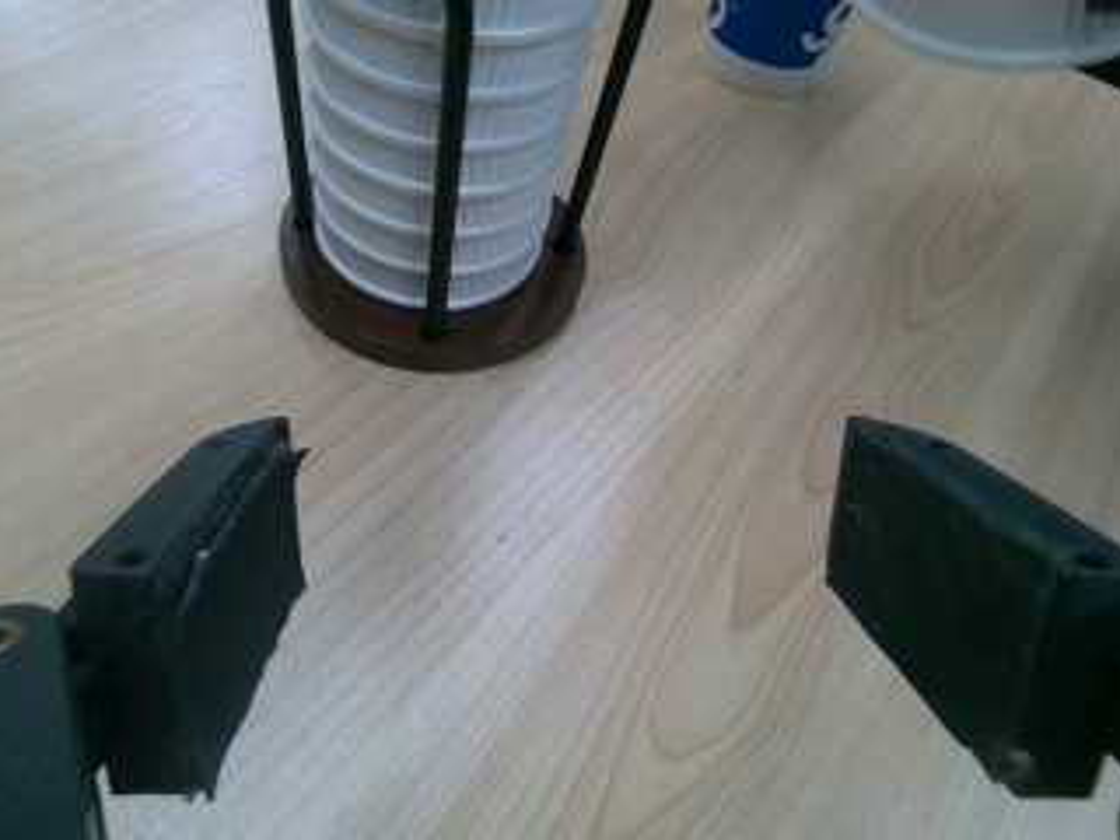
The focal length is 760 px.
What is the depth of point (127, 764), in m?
0.069
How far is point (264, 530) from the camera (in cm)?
8.7
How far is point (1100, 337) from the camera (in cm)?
30.3
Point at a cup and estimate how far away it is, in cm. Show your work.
Position in the image: (785, 50)
Endpoints: (701, 49), (824, 49)
Span in pixels = 824 - 701 = 123 px
Physical span ~ 5.7 cm
Depth = focal length * physical span / span in pixels = 760 * 5.7 / 123 = 35.2 cm
